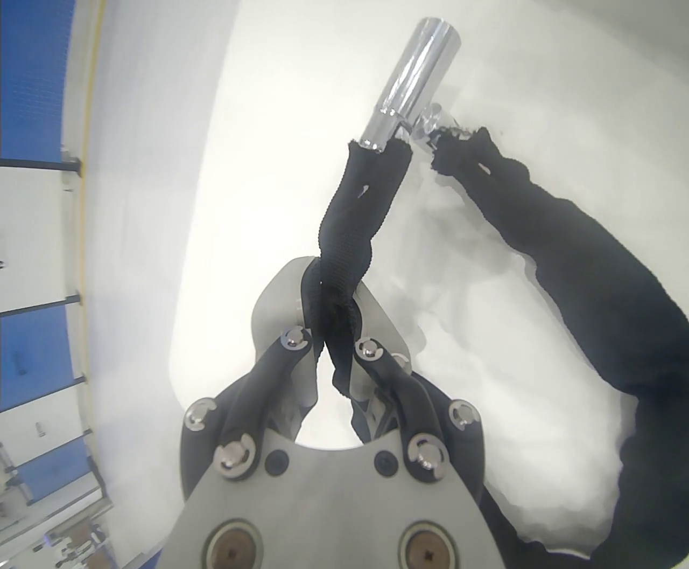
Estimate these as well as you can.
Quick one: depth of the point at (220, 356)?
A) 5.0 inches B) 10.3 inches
B
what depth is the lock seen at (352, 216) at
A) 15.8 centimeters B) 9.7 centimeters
B
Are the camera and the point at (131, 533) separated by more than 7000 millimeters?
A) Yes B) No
B
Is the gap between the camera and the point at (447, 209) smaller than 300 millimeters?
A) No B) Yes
B
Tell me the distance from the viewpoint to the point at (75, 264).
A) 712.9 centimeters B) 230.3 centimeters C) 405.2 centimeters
B
